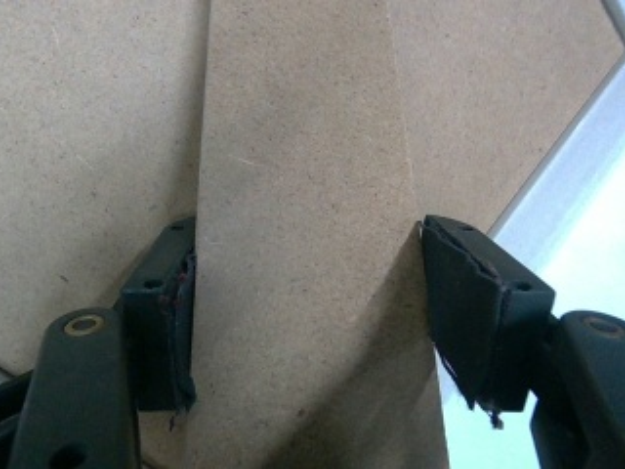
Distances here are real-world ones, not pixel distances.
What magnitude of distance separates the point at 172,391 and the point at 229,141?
0.181 ft

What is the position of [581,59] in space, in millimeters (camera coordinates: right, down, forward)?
(108, -71, 180)

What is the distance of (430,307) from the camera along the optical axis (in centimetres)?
9.6

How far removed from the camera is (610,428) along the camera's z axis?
0.056 meters

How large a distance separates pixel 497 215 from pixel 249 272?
113mm

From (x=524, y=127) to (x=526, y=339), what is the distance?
4.77 inches

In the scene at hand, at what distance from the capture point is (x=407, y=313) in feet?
0.313

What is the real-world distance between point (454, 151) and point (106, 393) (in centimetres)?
14.6

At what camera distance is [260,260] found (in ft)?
0.303

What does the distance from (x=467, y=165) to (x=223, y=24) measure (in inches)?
4.04

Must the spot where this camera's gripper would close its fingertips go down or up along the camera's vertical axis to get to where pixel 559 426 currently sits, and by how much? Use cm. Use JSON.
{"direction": "down", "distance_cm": 2.3}

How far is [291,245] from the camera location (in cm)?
9.4

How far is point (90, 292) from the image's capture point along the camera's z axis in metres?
0.120

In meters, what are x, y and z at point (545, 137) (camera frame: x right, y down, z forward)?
(0.091, -0.038, 0.174)

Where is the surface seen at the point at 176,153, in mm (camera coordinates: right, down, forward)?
(-41, -24, 125)

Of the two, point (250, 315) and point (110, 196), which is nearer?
point (250, 315)

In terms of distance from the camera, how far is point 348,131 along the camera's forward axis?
0.343ft

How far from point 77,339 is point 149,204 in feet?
0.219

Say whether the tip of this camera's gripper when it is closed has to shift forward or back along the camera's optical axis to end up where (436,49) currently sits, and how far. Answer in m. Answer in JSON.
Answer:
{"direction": "forward", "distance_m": 0.050}

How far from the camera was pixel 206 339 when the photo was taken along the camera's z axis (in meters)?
0.086

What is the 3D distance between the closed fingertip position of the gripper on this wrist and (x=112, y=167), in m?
0.066

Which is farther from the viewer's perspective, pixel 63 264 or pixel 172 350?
pixel 63 264

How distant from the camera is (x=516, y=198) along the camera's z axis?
0.169 metres

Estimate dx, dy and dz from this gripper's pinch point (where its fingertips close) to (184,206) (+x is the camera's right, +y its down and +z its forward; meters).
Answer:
(-0.038, -0.016, 0.010)
